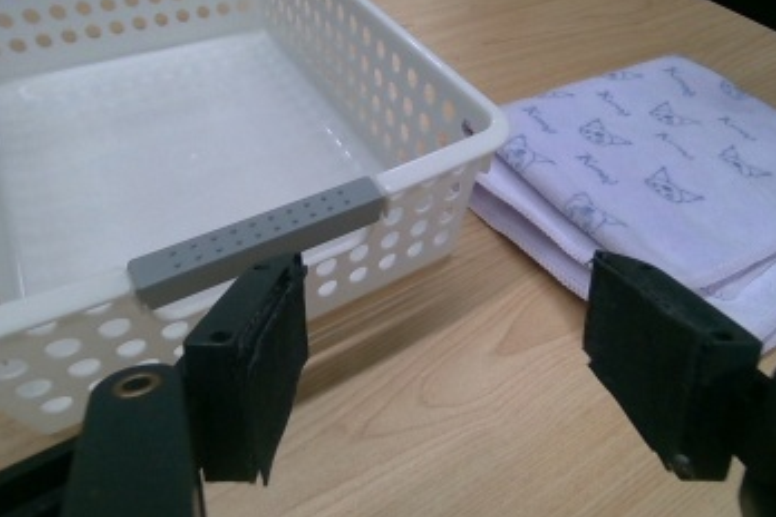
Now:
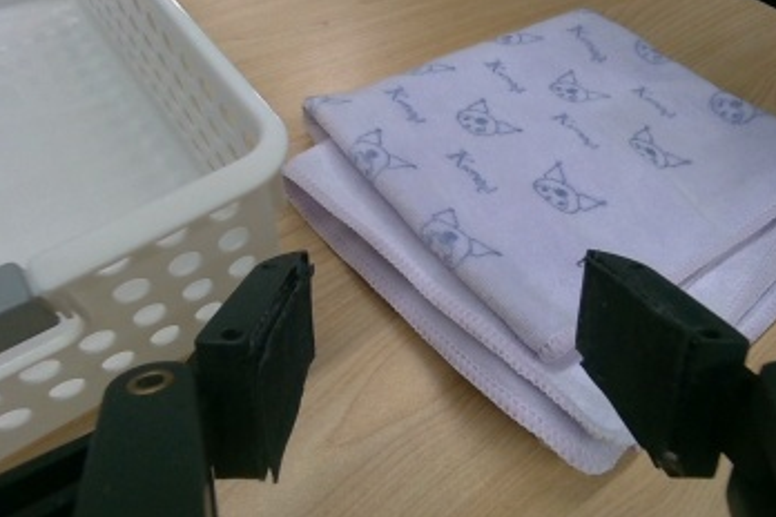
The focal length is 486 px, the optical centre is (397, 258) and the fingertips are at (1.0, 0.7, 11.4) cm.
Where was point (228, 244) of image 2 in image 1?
[447, 197]
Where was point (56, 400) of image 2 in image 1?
[320, 296]
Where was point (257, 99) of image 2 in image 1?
[482, 96]
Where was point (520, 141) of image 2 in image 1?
[631, 150]
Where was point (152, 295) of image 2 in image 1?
[399, 224]
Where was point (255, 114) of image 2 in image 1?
[483, 105]
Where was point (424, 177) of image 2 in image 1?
[562, 170]
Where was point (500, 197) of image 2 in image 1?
[620, 188]
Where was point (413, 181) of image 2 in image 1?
[554, 172]
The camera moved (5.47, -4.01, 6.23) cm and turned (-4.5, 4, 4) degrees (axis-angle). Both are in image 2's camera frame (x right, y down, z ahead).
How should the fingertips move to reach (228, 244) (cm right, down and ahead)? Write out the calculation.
Match in image 1: (447, 197)
Lens distortion: small
With the camera's turn undone = (447, 197) rotated by (4.5, -4, -4) degrees = (408, 156)
Parallax in x = 408 - 228 = 180 px
Pixels from centre = 408 - 397 = 11 px
Depth = (focal length * move right - pixels from centre * move ahead) / parallax = (486 * 5.47 - 11 * 6.23) / 180 = (2658.42 - 68.53) / 180 = 2589.89 / 180 = 14.4 cm
Right of the camera = (x - centre x) * depth / focal length = (228 - 397) * 14.4 / 486 = -5.0 cm
Down from the camera = (y - centre y) * depth / focal length = (244 - 258) * 14.4 / 486 = -0.4 cm
Offset = (right, down, depth) - fingertips = (-5.0, -0.4, 14.4) - (1.0, 0.7, 11.4) = (-6.0, -1.1, 3.0) cm
Is that point where the fingertips would close? no
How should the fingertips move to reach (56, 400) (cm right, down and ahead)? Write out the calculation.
Match in image 1: (320, 296)
Lens distortion: small
With the camera's turn undone = (320, 296) rotated by (4.5, -4, -4) degrees = (287, 265)
Parallax in x = 287 - 56 = 231 px
Pixels from centre = 287 - 397 = -110 px
Depth = (focal length * move right - pixels from centre * move ahead) / parallax = (486 * 5.47 - (-110) * 6.23) / 231 = (2658.42 - (-685.3)) / 231 = 3343.72 / 231 = 14.5 cm
Right of the camera = (x - centre x) * depth / focal length = (56 - 397) * 14.5 / 486 = -10.2 cm
Down from the camera = (y - centre y) * depth / focal length = (400 - 258) * 14.5 / 486 = 4.2 cm
Offset = (right, down, depth) - fingertips = (-10.2, 4.2, 14.5) - (1.0, 0.7, 11.4) = (-11.2, 3.5, 3.1) cm
Is that point where the fingertips would close? no
